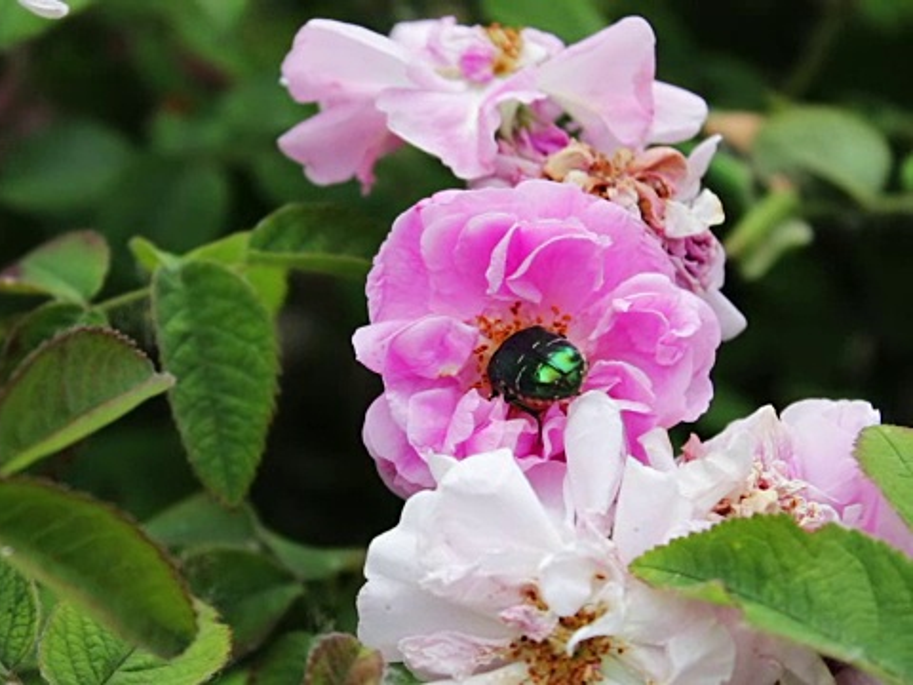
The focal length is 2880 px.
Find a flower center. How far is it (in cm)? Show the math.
Position in the image: (775, 499)
Endpoints: (719, 501), (835, 512)
Size in the image = sqrt((835 - 719)^2 + (512 - 501)^2) = 117 px
Actual size ≈ 1.8 cm
Depth = focal length * actual size / size in the image = 2880 * 1.8 / 117 = 44.3 cm
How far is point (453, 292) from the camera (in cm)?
47.4
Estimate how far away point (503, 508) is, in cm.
43.7
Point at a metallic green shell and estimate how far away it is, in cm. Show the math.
Position in the image: (537, 368)
Endpoints: (487, 371), (586, 366)
Size in the image = sqrt((586 - 487)^2 + (371 - 366)^2) = 99 px
Actual size ≈ 1.6 cm
Depth = focal length * actual size / size in the image = 2880 * 1.6 / 99 = 46.5 cm
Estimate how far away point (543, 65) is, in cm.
51.5
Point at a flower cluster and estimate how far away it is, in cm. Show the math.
Position in the image: (516, 120)
Endpoints: (288, 56), (718, 200)
Size in the image = sqrt((718 - 288)^2 + (200 - 56)^2) = 453 px
Actual size ≈ 8.0 cm
Depth = focal length * actual size / size in the image = 2880 * 8.0 / 453 = 50.9 cm
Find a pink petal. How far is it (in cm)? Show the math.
Position in the image: (605, 84)
Endpoints: (602, 149), (609, 27)
Size in the image = sqrt((609 - 602)^2 + (149 - 27)^2) = 122 px
Actual size ≈ 2.2 cm
Depth = focal length * actual size / size in the image = 2880 * 2.2 / 122 = 51.9 cm
